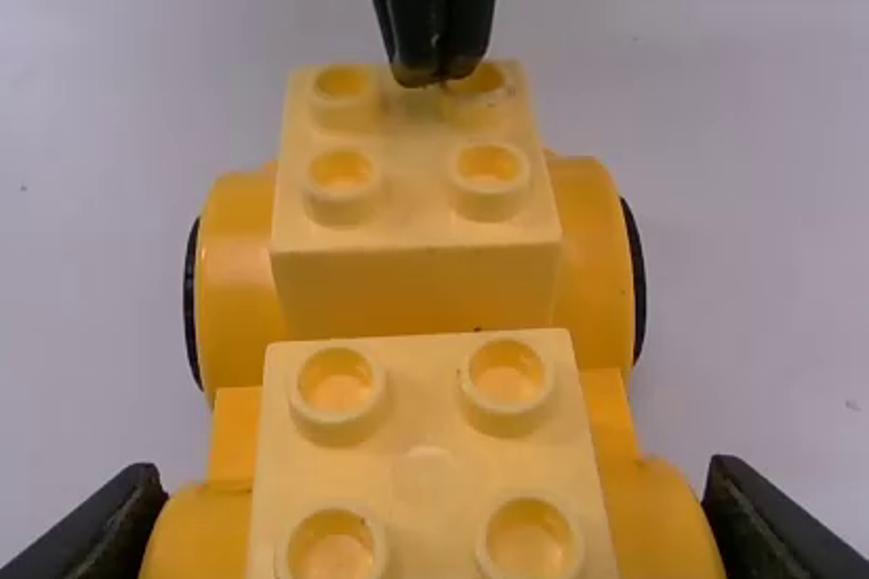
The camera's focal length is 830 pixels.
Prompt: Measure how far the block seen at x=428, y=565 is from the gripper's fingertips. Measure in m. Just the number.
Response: 0.024

